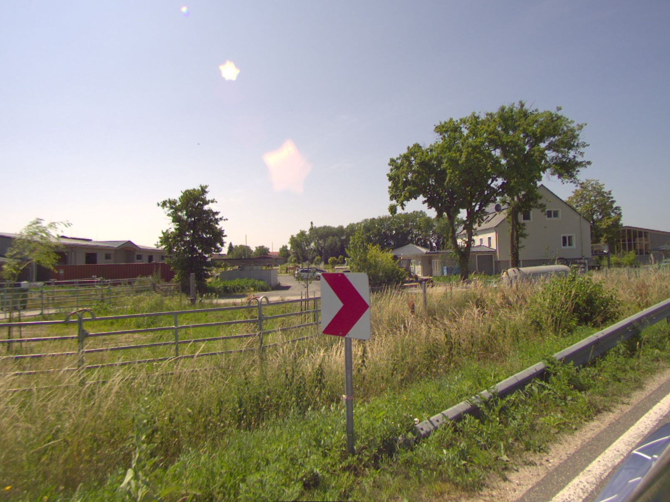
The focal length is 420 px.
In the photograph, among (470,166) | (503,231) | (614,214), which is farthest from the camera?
(614,214)

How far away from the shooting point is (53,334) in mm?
15450

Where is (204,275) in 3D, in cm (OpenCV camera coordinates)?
(-1105, 194, 3443)

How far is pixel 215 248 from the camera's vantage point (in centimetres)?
3417

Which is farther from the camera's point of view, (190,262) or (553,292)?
(190,262)

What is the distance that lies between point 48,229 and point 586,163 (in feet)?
139

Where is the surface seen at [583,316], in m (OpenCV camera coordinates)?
(5.81, 1.47, 10.10)

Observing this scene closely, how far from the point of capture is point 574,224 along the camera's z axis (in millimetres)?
50433

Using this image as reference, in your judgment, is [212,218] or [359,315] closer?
[359,315]

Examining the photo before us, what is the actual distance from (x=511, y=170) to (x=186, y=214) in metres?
27.5

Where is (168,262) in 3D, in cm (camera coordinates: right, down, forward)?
(-1364, 95, 3327)

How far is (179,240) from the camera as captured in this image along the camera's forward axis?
3356 centimetres

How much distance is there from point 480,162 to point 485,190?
4964 mm

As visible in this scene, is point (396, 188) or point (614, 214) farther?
point (614, 214)

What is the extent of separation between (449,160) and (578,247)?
25.5m

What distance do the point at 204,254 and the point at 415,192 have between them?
20.1m

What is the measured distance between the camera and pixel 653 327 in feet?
23.8

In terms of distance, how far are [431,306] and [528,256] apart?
43.5 metres

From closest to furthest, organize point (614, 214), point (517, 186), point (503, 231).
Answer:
1. point (517, 186)
2. point (503, 231)
3. point (614, 214)

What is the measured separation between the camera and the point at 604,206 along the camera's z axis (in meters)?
72.1

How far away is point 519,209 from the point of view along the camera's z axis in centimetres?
4413

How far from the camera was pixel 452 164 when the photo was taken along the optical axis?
35.3 m

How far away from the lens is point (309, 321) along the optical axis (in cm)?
1649
